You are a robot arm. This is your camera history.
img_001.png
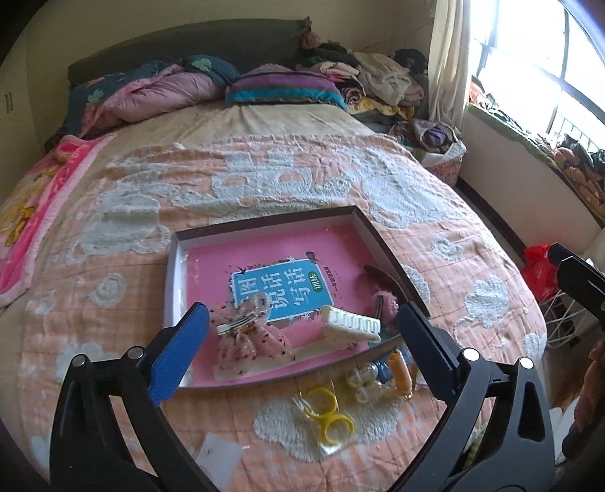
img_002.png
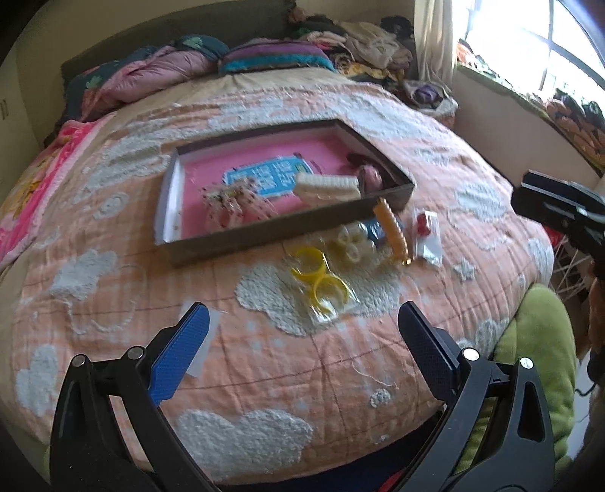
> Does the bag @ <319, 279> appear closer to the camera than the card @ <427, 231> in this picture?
yes
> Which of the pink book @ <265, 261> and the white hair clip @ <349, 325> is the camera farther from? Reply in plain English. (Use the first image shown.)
The pink book is more distant.
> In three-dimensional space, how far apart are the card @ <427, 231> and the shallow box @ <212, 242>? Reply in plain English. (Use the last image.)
roughly 24cm
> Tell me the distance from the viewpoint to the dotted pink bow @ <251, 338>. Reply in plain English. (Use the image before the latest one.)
Around 23cm.
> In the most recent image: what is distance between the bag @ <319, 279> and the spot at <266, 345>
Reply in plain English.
~8cm
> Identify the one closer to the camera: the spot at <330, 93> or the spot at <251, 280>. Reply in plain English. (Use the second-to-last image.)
The spot at <251, 280>, I think.
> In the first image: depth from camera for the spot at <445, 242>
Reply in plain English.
I'd say 40cm.
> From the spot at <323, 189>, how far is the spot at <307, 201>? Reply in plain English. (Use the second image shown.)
My estimate is 3cm.
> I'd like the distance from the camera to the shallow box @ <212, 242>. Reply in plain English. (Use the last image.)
I'd estimate 22cm.
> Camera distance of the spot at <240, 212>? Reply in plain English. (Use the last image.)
Maybe 24cm.
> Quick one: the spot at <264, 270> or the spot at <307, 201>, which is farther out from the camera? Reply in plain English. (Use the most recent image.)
The spot at <307, 201> is further away.
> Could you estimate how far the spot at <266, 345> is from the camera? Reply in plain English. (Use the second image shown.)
Its depth is about 18cm.
